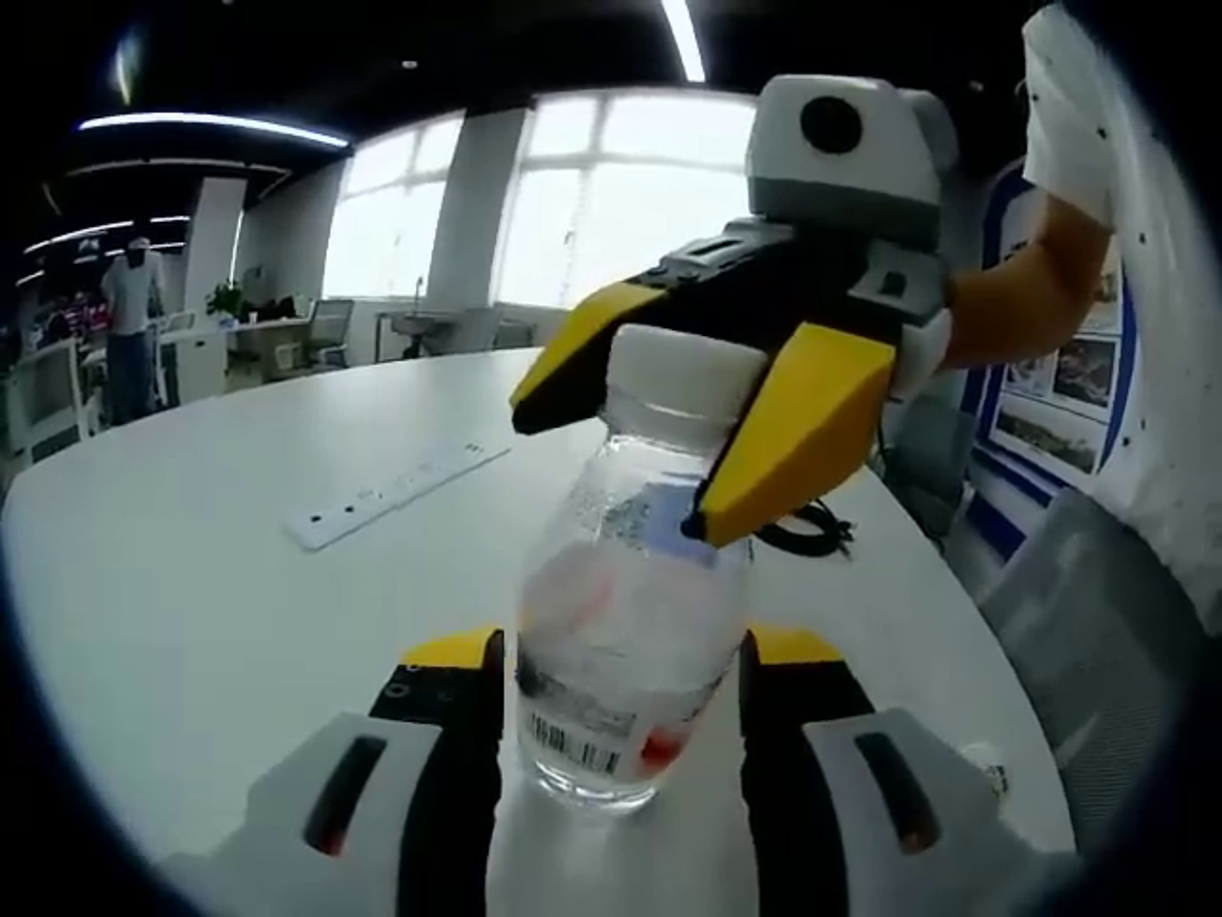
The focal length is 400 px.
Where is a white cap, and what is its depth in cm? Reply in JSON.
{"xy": [690, 373], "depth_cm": 6.8}
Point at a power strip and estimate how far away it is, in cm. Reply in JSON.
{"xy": [312, 526], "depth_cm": 25.0}
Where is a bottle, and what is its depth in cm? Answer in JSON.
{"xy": [631, 616], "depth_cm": 7.1}
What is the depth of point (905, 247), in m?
0.099
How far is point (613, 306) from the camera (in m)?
0.105
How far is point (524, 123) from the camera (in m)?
2.239
